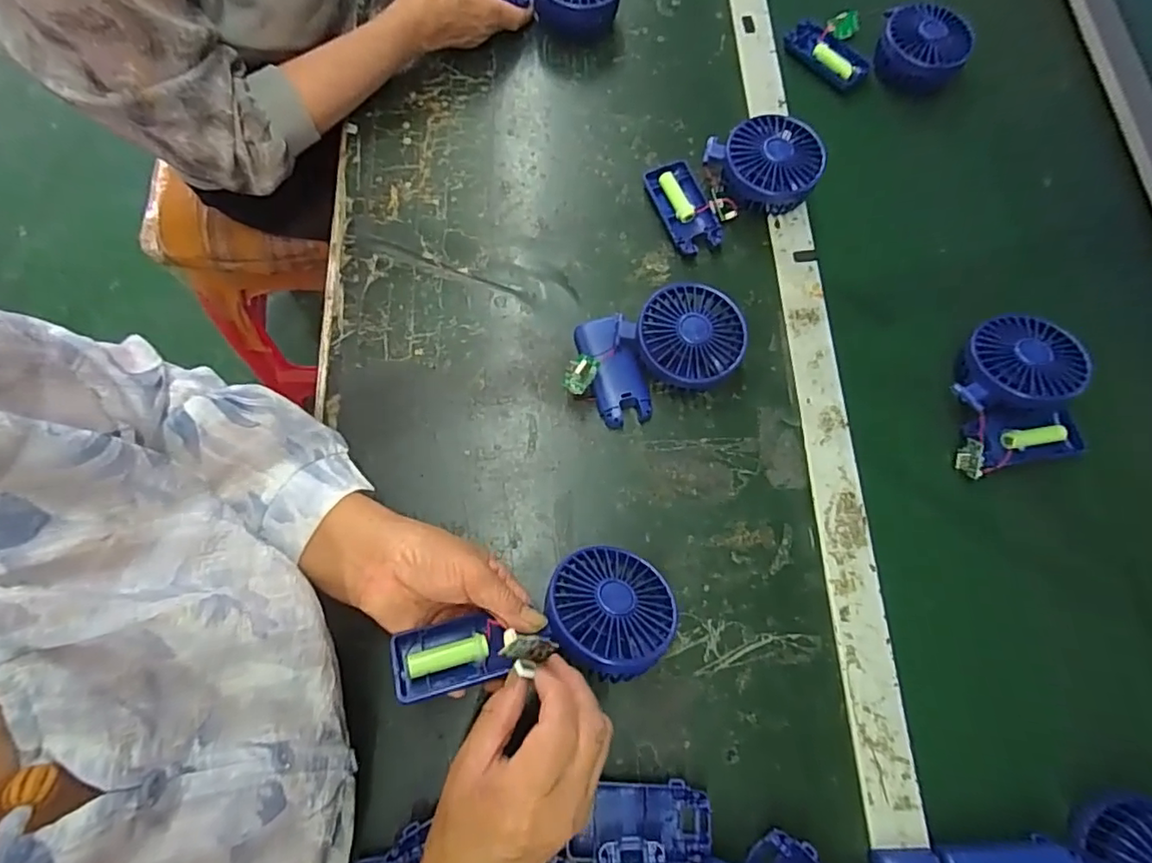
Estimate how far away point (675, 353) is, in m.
0.453
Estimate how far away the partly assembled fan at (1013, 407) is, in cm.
47.6
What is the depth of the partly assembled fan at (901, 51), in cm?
61.3
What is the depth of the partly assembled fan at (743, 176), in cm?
52.7
